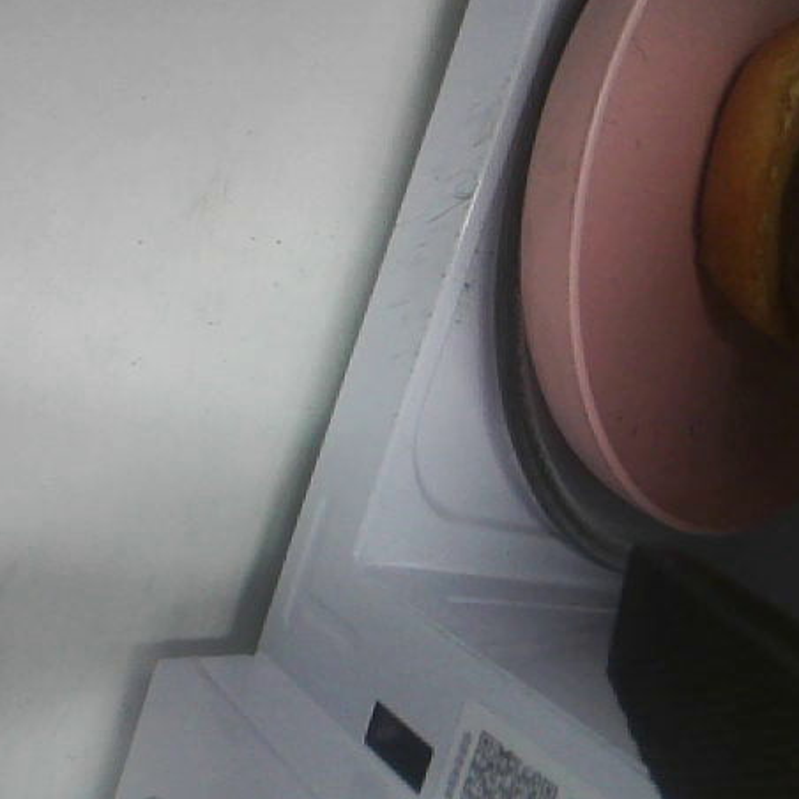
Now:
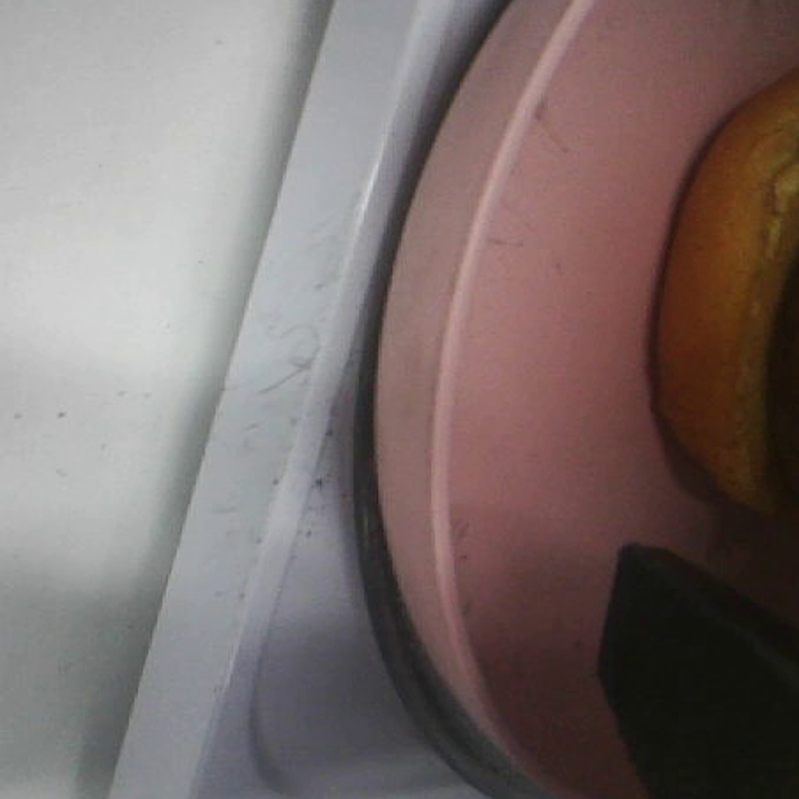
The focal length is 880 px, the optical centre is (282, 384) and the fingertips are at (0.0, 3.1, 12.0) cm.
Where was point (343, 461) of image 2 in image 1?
[485, 271]
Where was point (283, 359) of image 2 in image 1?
[448, 196]
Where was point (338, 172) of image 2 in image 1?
[492, 64]
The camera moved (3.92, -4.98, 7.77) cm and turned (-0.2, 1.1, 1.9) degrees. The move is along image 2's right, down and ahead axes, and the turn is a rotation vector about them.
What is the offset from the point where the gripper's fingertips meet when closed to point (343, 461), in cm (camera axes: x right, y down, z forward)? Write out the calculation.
Same point in image 1: (485, 271)
Lens distortion: small
Without the rotation = (485, 271) rotated by (0.2, -1.1, -1.9) degrees = (463, 262)
Shift in y = 262 − 461 = -199 px
Pixels from centre = 262 − 384 = -122 px
Depth = (focal length × move down − pixels from centre × move ahead) ÷ shift = (880 × (-4.98) − (-122) × 7.77) ÷ (-199) = (-4382.4 − (-947.94)) ÷ (-199) = -3434.46 ÷ (-199) = 17.3 cm
Right of the camera = (x − centre x) × depth ÷ focal length = (343 − 282) × 17.3 ÷ 880 = 1.2 cm
Down from the camera = (y − centre y) × depth ÷ focal length = (461 − 384) × 17.3 ÷ 880 = 1.5 cm
Offset = (right, down, depth) − fingertips = (1.2, 1.5, 17.3) − (0.0, 3.1, 12.0) = (1.2, -1.6, 5.3) cm
Would the fingertips close on that exact spot? no
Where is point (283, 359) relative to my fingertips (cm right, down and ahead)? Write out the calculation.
Same point in image 1: (448, 196)
Lens distortion: small
Without the rotation = (448, 196) rotated by (0.2, -1.1, -1.9) degrees = (424, 188)
Shift in y = 188 − 359 = -171 px
Pixels from centre = 188 − 384 = -196 px
Depth = (focal length × move down − pixels from centre × move ahead) ÷ shift = (880 × (-4.98) − (-196) × 7.77) ÷ (-171) = (-4382.4 − (-1522.92)) ÷ (-171) = -2859.48 ÷ (-171) = 16.7 cm
Right of the camera = (x − centre x) × depth ÷ focal length = (283 − 282) × 16.7 ÷ 880 = 0.0 cm
Down from the camera = (y − centre y) × depth ÷ focal length = (359 − 384) × 16.7 ÷ 880 = -0.5 cm
Offset = (right, down, depth) − fingertips = (0.0, -0.5, 16.7) − (0.0, 3.1, 12.0) = (0.0, -3.6, 4.7) cm
Would the fingertips close on that exact spot? no
